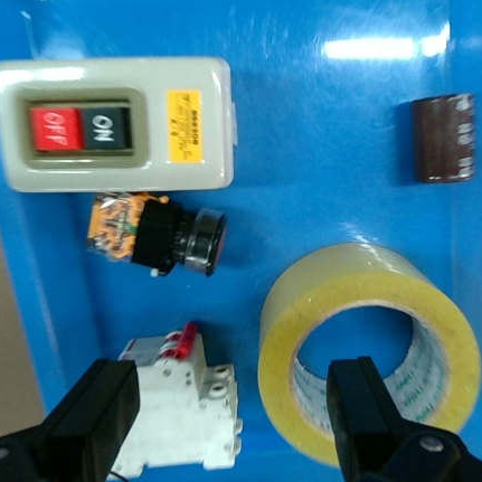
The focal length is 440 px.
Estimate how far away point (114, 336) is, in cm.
26.1
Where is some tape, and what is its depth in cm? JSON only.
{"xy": [434, 386], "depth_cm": 22.9}
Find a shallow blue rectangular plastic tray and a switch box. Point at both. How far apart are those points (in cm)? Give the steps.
Shallow blue rectangular plastic tray: pixel (425, 18), depth ≈ 22.1 cm
Switch box: pixel (92, 124), depth ≈ 18.2 cm
Gap in the image plane ≈ 16.8 cm
Depth gap = 22.1 - 18.2 = 3.9 cm
Distance = sqrt(gap in the image plane^2 + depth gap^2) = sqrt(16.8^2 + 3.9^2) = 17.2 cm
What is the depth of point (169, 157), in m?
0.187
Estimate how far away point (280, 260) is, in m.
0.252
